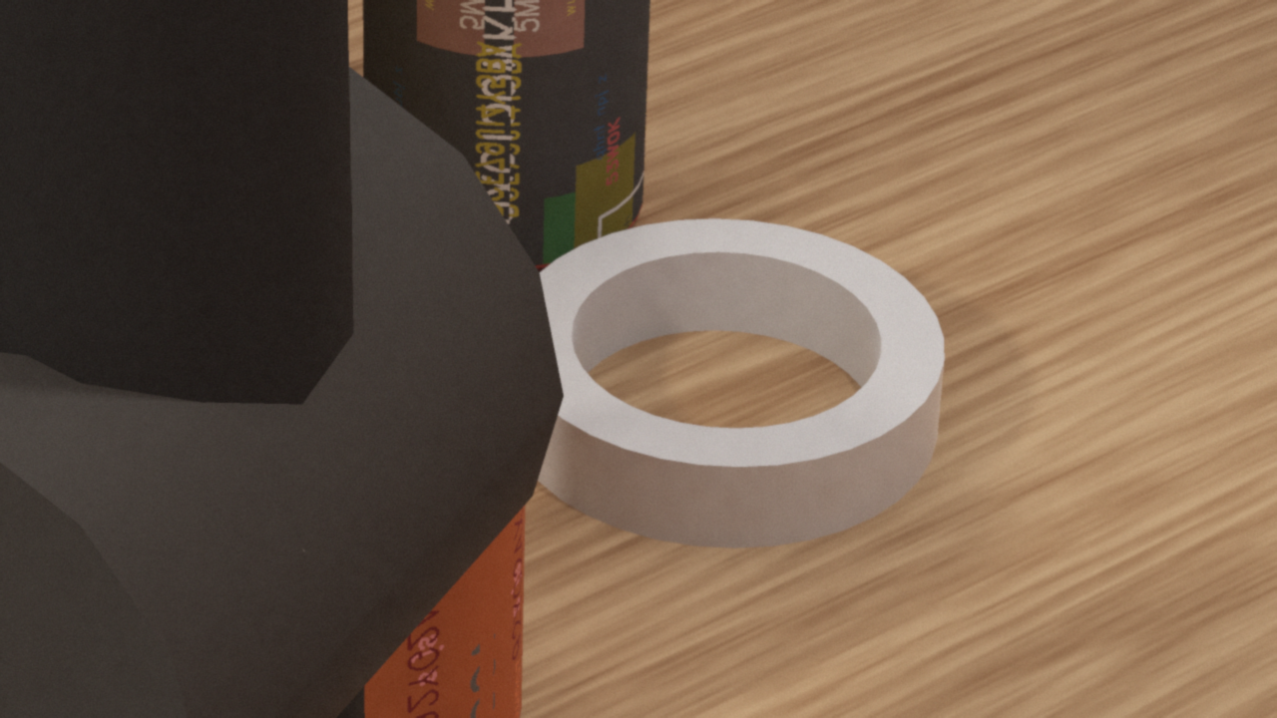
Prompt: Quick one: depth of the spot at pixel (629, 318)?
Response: Looking through the camera, the spot at pixel (629, 318) is about 104 cm away.

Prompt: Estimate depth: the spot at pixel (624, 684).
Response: The distance between the lens and the spot at pixel (624, 684) is 93 cm.

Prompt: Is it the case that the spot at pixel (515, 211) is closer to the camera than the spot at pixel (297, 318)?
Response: No

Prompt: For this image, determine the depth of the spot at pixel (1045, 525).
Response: The spot at pixel (1045, 525) lies at roughly 99 cm from the camera.

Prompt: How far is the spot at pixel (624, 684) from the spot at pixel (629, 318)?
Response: The vector from the spot at pixel (624, 684) to the spot at pixel (629, 318) has a length of 14 cm.

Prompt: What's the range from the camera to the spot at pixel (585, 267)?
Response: The depth of the spot at pixel (585, 267) is 103 cm.

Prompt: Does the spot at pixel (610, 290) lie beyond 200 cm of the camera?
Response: No

